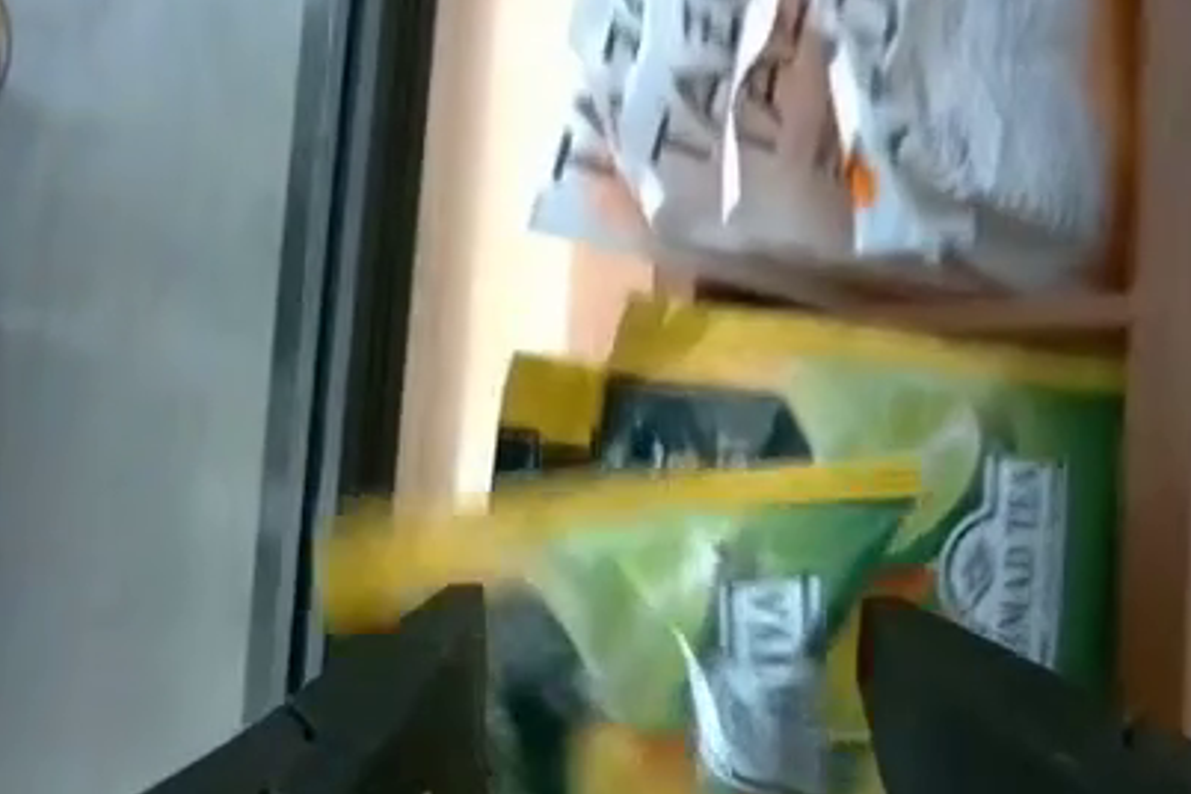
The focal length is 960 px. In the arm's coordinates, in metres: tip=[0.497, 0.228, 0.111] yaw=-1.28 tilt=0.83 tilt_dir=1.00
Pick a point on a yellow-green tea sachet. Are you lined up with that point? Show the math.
Yellow-green tea sachet: at (831, 605)
Where the gripper would land if lowered vertically: (768, 643)
Error right in the image ≈ 0.006 m
Error up in the image ≈ 0.006 m
Image right, in the arm's axes = (cos(yaw), sin(yaw)) = (cos(-1.28), sin(-1.28)) = (0.287, -0.958)
Image up, in the arm's axes = (-sin(yaw), cos(yaw)) = (0.958, 0.287)
Move = error right × image right + error up × image up = 0.006 × (0.287, -0.958) + 0.006 × (0.958, 0.287) = (0.007, -0.004) m
Target = tip + move = (0.497, 0.228) + (0.007, -0.004) = (0.504, 0.224) m
Length of the move = √(0.007² + (-0.004)²) = 0.008 m
Lined up (within 0.02 m)? 0.008 < 0.02, so yes
